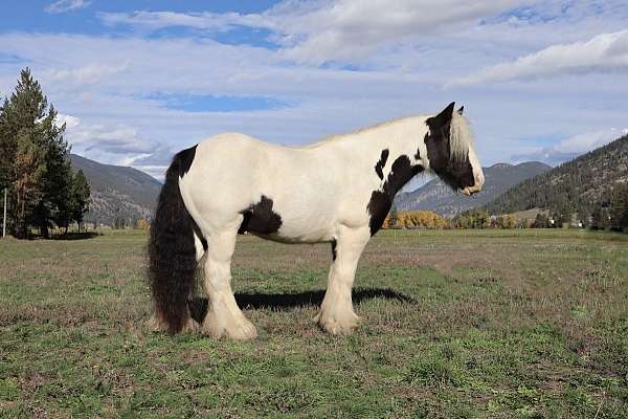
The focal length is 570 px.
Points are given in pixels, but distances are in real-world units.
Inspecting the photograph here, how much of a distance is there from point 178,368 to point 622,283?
13605 mm

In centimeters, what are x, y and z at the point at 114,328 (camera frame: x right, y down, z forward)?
(-329, 196, 934)

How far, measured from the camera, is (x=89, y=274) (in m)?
18.0

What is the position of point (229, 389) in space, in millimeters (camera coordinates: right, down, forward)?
(-925, 1971, 6219)

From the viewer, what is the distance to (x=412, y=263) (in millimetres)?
22688

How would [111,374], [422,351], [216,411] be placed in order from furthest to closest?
[422,351] → [111,374] → [216,411]

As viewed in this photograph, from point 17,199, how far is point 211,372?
5549 centimetres

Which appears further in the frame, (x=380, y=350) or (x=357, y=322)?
(x=357, y=322)

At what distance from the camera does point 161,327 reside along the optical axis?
891 cm

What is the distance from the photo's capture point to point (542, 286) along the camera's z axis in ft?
51.2

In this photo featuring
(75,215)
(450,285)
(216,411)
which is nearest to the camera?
(216,411)

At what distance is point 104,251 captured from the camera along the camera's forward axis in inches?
1254

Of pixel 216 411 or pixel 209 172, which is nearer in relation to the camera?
pixel 216 411

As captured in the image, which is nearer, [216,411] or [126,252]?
[216,411]

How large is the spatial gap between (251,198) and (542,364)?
4636 mm

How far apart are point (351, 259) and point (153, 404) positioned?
14.6 feet

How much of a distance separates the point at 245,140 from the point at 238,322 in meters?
2.80

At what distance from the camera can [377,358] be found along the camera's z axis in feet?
24.5

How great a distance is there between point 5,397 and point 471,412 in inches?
187

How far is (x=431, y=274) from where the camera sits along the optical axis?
18.5 m

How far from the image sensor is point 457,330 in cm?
921

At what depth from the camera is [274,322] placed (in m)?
9.59

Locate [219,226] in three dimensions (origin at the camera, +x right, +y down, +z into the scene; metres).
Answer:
(-1.43, 0.26, 8.56)
